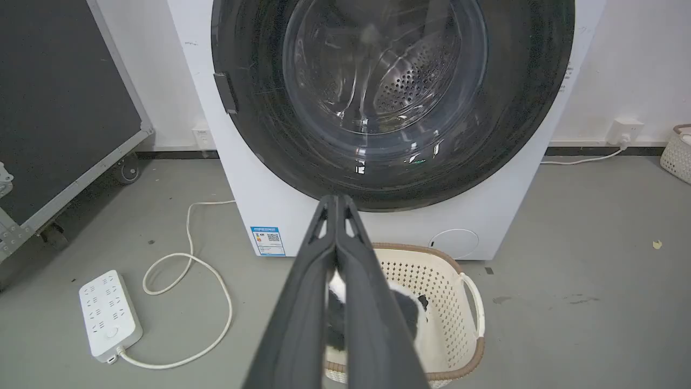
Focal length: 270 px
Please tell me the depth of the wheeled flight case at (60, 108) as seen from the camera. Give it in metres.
Somewhere near 0.742 metres.
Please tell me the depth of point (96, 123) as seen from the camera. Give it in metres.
Somewhere near 0.872 metres.
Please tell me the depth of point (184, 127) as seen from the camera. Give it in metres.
Somewhere near 1.123 metres.
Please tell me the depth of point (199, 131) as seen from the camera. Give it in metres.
Somewhere near 1.105 metres.
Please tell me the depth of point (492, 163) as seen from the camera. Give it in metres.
Somewhere near 0.426 metres.
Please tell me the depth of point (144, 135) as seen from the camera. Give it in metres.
Somewhere near 1.089 metres.
